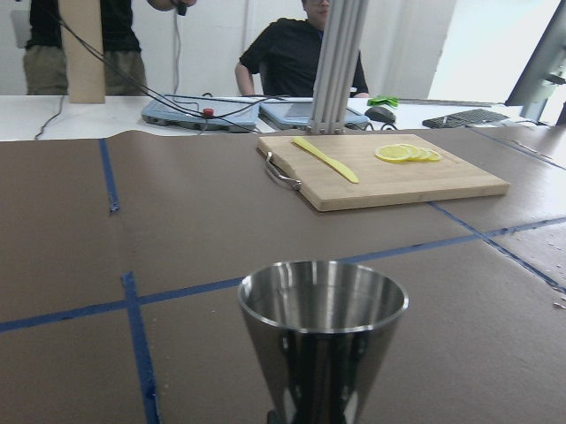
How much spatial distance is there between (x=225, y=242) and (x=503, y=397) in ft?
0.906

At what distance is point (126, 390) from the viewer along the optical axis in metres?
0.264

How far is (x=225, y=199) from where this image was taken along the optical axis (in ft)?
1.690

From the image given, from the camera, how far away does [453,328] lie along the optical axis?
1.153ft

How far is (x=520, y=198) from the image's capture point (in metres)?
0.626

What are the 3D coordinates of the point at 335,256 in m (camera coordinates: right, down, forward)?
(0.054, 0.044, 0.429)

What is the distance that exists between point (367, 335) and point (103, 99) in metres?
1.225

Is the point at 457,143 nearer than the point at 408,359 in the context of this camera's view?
No

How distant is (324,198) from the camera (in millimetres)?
503

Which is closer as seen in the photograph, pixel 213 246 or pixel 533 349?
pixel 533 349

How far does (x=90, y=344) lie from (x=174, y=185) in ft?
0.894

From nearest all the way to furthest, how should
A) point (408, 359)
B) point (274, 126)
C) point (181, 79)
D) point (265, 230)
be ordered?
point (408, 359)
point (265, 230)
point (274, 126)
point (181, 79)

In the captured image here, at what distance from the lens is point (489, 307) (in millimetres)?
382

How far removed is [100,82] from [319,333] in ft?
3.977

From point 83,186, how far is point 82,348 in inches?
10.57

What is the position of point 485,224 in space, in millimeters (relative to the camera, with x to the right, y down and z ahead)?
(261, 14, 532)

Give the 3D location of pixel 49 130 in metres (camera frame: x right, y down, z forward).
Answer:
(-0.537, -0.194, 0.943)

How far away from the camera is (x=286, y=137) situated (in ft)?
2.297

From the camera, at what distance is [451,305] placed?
379mm

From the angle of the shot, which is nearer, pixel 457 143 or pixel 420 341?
pixel 420 341

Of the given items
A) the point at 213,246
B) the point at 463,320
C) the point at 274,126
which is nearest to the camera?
the point at 463,320

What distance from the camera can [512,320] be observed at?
1.213ft

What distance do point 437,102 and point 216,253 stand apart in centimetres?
155.6
